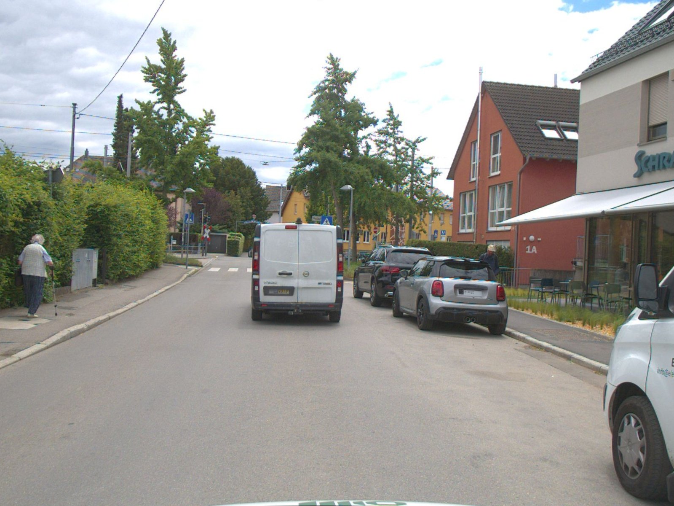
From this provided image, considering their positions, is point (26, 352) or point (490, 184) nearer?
point (26, 352)

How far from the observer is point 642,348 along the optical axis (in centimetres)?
478

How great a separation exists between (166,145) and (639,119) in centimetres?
2908

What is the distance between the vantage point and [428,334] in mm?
12584

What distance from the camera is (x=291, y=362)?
8.99 meters

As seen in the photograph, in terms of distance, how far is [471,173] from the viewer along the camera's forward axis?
3859cm

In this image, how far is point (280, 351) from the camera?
1007 centimetres

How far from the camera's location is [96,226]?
22021 millimetres

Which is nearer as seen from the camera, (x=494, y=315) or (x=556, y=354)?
(x=556, y=354)

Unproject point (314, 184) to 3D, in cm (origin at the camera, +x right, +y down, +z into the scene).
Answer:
(-119, -335, 3475)

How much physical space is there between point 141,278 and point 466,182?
20353 mm

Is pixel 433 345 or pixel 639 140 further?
pixel 639 140

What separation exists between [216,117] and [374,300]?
29.8m

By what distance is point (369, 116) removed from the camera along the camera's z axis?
42094 mm

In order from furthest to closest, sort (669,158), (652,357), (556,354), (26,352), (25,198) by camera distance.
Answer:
(669,158)
(25,198)
(556,354)
(26,352)
(652,357)

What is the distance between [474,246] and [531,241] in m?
2.65

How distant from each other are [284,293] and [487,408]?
672 cm

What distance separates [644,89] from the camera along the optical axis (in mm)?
19366

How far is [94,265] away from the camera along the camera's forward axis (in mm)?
20119

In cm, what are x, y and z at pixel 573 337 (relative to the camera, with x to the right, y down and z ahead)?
(420, 144, 1224)

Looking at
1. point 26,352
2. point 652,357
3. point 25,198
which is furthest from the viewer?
point 25,198

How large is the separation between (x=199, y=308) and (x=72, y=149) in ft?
86.9

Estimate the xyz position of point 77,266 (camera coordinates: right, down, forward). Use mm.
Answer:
(-6859, 338, 17792)
